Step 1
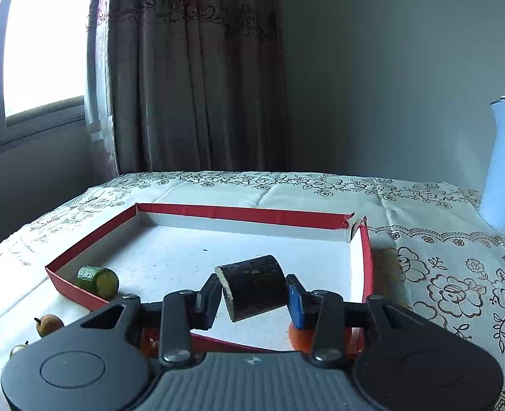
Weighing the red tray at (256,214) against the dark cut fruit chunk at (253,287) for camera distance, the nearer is the dark cut fruit chunk.
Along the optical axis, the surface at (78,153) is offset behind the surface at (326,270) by 50.3 centimeters.
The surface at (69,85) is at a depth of 69.1 centimeters.
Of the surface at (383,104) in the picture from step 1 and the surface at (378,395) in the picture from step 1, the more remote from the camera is the surface at (383,104) in the picture from step 1.
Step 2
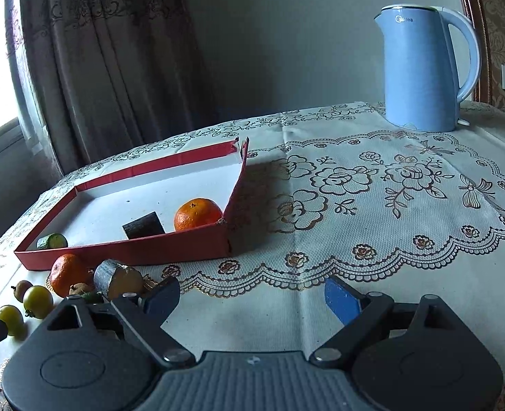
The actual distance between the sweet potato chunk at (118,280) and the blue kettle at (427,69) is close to 49.8 centimeters.
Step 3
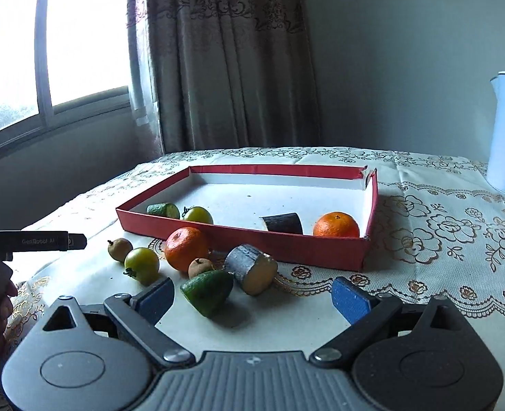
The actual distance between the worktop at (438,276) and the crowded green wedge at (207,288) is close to 19.5 centimeters.
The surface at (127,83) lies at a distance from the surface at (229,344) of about 101.4 centimeters.
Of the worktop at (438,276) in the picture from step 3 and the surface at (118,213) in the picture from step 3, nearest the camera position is the worktop at (438,276) in the picture from step 3.
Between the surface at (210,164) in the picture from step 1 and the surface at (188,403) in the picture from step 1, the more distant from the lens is the surface at (210,164) in the picture from step 1.
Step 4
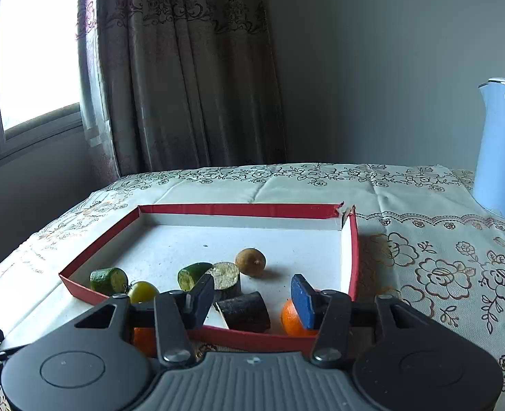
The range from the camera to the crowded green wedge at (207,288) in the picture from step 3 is 17.5 centimeters.
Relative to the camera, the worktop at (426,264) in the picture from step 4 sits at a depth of 23.0 centimeters.
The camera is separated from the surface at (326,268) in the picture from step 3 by 21.8 centimeters.
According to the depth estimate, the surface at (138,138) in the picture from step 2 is 92.4 centimeters from the camera.
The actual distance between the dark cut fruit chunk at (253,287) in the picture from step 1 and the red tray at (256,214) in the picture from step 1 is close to 20.5 centimeters.
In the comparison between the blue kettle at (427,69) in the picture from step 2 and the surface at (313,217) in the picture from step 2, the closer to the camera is the surface at (313,217) in the picture from step 2.
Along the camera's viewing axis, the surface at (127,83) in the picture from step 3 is 84.2 centimeters out.
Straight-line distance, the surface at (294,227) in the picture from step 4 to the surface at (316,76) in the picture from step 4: 97.9 centimeters.
